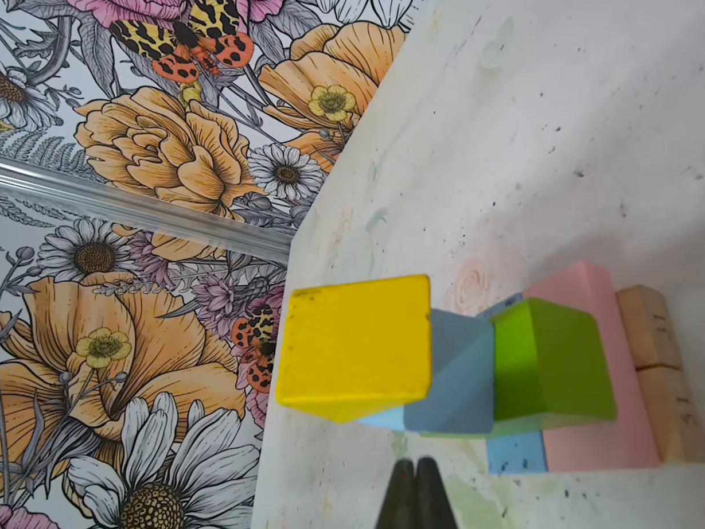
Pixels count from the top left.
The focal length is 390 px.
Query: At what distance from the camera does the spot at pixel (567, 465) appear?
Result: about 4.3 inches
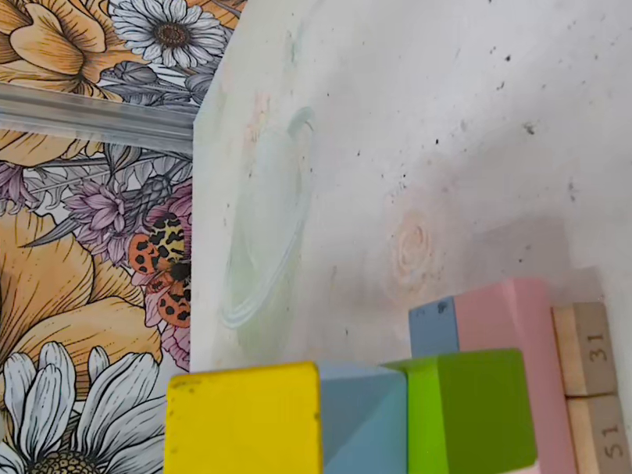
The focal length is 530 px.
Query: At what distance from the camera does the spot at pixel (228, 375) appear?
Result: about 5.0 inches
